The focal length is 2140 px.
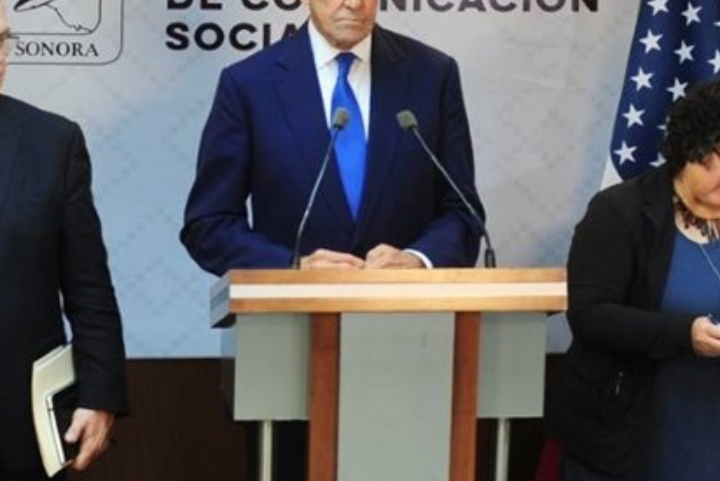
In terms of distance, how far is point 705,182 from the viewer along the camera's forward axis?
4566mm

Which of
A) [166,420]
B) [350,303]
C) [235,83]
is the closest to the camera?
[350,303]

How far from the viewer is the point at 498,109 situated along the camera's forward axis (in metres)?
5.70

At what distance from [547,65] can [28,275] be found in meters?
1.86

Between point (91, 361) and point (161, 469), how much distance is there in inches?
50.1

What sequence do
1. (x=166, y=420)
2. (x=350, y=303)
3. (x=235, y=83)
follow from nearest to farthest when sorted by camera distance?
(x=350, y=303) → (x=235, y=83) → (x=166, y=420)

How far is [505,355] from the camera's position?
4.21m

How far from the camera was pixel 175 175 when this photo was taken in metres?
5.59

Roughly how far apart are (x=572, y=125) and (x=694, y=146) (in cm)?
117

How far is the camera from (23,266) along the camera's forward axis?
4.37 meters

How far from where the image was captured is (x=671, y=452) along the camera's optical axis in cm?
458

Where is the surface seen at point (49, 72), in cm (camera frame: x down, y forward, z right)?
(-43, 550, -80)

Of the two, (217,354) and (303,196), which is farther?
(217,354)

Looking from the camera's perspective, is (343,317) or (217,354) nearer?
(343,317)

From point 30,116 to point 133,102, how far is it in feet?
3.58

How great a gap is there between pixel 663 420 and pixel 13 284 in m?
1.40

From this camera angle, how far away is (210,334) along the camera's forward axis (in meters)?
5.62

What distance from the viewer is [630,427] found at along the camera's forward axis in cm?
457

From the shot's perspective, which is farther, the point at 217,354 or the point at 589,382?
the point at 217,354

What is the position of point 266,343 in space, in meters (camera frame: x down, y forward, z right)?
(0.20, 4.09, -0.18)

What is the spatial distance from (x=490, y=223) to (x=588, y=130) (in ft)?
1.19

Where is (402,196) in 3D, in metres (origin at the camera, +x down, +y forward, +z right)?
(-0.10, 4.72, 0.09)

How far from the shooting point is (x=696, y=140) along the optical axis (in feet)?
15.0
